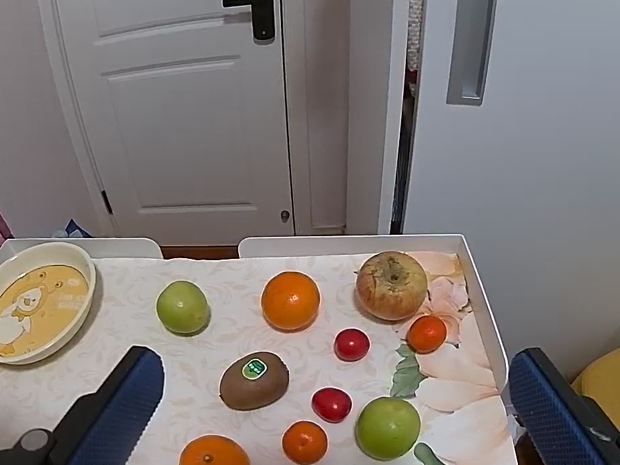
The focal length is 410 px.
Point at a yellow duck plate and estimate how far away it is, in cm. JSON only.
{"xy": [33, 301], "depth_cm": 42.2}
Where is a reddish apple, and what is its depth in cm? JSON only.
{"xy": [391, 284], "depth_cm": 39.5}
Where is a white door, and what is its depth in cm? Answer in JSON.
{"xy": [173, 14], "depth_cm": 103.4}
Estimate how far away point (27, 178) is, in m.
1.019
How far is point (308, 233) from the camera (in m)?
1.593
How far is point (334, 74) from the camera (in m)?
1.187
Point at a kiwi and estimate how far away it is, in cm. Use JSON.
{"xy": [254, 379], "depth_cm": 33.3}
